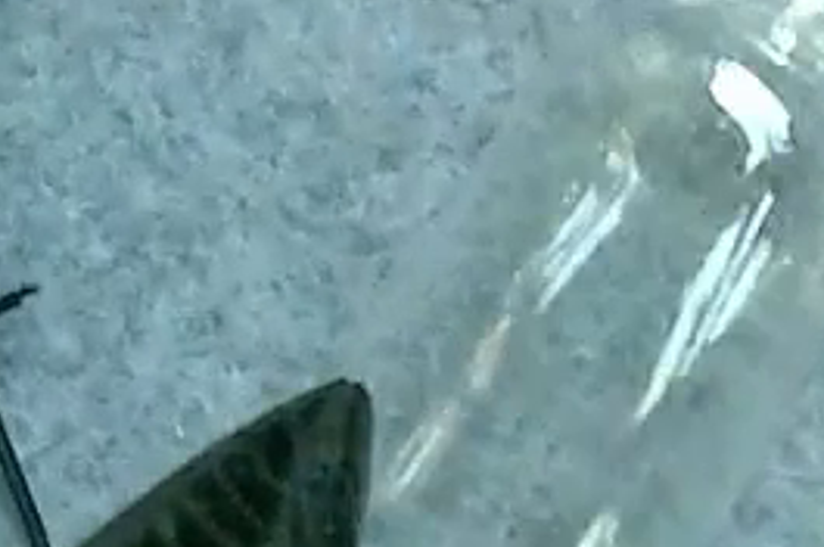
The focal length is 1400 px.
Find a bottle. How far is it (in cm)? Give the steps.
Pixel: (595, 334)
Opposite edges: (382, 294), (733, 502)
Span in pixels = sqrt((733 - 382)**2 + (502 - 294)**2) = 408 px
True span ~ 4.9 cm
Depth = focal length * true span / span in pixels = 1400 * 4.9 / 408 = 16.8 cm
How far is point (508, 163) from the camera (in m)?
0.176
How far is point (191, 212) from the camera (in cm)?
18.0
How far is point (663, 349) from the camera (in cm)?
16.6
